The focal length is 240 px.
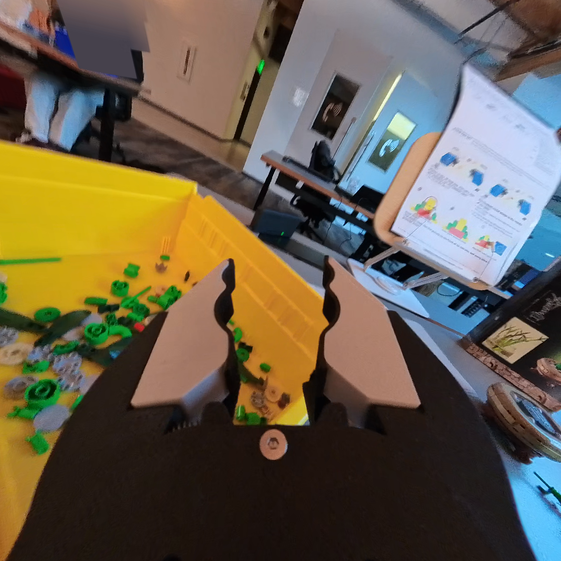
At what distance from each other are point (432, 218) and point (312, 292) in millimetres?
436

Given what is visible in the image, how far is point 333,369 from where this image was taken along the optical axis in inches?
2.74

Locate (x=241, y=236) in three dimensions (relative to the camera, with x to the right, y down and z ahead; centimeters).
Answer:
(-4.4, -5.0, 26.9)

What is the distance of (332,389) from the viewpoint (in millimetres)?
71

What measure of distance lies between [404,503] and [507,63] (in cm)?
557.8

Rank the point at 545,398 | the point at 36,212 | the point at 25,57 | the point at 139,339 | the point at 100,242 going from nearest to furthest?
the point at 139,339 → the point at 36,212 → the point at 100,242 → the point at 545,398 → the point at 25,57

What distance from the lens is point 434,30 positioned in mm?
3247

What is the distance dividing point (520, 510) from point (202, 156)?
4.933m

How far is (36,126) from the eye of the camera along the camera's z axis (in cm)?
175.0

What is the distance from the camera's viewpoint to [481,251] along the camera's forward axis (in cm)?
52.9

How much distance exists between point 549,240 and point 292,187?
199.58 inches

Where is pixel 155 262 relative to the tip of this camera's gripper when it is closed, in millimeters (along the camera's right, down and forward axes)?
(-158, -8, 145)

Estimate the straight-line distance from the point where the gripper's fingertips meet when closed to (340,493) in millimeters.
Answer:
122

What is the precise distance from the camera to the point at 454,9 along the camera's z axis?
3.129m

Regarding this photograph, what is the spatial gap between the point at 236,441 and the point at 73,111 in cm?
261.5

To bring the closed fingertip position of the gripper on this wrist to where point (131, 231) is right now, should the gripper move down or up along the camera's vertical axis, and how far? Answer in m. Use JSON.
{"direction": "up", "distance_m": 0.045}

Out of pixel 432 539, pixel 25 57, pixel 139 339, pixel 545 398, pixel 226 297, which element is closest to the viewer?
pixel 432 539

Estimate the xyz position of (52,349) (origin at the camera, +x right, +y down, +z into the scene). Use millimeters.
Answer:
(-171, 51, 177)

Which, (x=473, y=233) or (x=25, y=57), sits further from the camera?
(x=25, y=57)

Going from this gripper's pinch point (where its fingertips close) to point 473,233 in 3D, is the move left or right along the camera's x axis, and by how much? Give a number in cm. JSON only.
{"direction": "right", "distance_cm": 42.7}

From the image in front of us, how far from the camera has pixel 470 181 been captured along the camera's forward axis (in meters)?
0.497

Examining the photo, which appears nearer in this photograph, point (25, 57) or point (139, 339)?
point (139, 339)

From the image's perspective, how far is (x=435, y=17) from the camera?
303.0 cm

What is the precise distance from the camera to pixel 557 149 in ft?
1.691

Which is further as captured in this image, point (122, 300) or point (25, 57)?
point (25, 57)

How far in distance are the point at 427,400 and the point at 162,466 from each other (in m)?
0.064

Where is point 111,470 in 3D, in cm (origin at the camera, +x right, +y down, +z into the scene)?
(-3.3, 3.8, 4.6)
